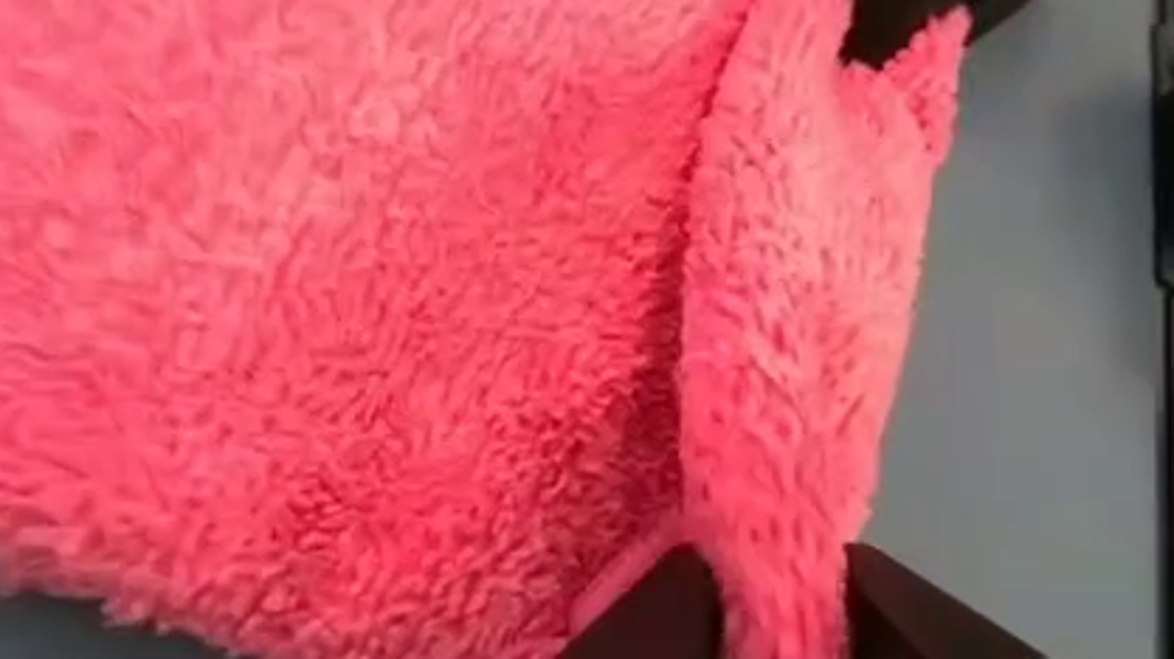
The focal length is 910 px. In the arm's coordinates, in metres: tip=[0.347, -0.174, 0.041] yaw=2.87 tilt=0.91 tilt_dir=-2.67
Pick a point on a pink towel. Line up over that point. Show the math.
Pink towel: at (201, 339)
Going straight down, the gripper lands at: (587, 599)
Gap right in the picture ≈ -0.056 m
Gap up in the picture ≈ 0.029 m
Picture right, in the arm's axes = (cos(yaw), sin(yaw)) = (cos(2.87), sin(2.87)) = (-0.963, 0.268)
Picture up, in the arm's axes = (-sin(yaw), cos(yaw)) = (-0.268, -0.963)
Move = gap right × picture right + gap up × picture up = -0.056 × (-0.963, 0.268) + 0.029 × (-0.268, -0.963) = (0.046, -0.043) m
Goal = tip + move = (0.347, -0.174) + (0.046, -0.043) = (0.393, -0.217) m
Length of the move = √(0.046² + (-0.043)²) = 0.063 m
Already lined up (within 0.02 m)? 0.063 ≥ 0.02, so no
